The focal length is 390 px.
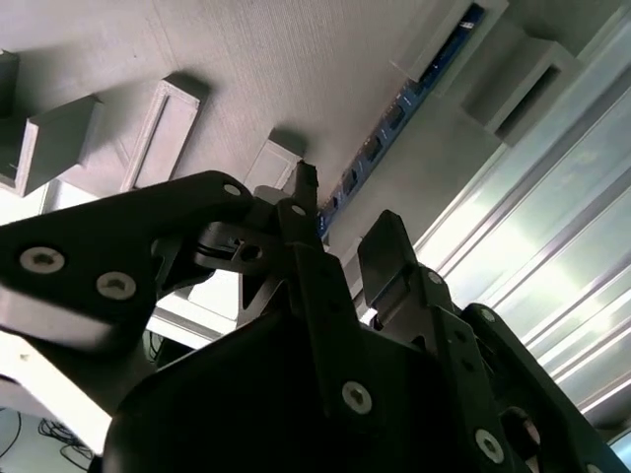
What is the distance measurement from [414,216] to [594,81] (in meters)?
0.09

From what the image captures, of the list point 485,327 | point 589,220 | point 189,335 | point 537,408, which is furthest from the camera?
point 189,335

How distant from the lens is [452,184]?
0.18 m

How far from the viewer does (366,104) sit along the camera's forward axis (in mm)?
164

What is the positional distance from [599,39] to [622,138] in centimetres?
4.8

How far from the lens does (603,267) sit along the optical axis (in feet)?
0.69

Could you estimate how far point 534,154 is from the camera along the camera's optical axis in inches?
7.09

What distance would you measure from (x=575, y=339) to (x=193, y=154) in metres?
0.25

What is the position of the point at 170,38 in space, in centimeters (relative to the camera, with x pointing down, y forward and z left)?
(-7.7, 15.3, 5.7)

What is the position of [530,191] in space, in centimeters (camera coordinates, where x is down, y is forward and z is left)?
(-2.1, 19.0, -10.6)

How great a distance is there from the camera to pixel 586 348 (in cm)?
24.3

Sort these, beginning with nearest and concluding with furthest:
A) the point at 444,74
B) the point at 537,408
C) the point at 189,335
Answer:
the point at 537,408
the point at 444,74
the point at 189,335

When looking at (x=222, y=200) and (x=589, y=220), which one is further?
(x=589, y=220)

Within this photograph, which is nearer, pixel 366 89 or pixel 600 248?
pixel 366 89

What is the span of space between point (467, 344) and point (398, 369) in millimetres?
20

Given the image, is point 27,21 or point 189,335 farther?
point 189,335

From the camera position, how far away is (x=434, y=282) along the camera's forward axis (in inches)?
4.69

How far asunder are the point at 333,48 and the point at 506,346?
12.2 centimetres

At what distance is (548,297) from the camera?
223 millimetres

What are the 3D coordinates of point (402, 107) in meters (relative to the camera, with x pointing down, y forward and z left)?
(-0.048, 0.149, -0.034)

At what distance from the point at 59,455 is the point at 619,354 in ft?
6.64

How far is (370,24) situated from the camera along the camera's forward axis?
14.8 centimetres

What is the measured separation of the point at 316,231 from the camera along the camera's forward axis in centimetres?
11.3
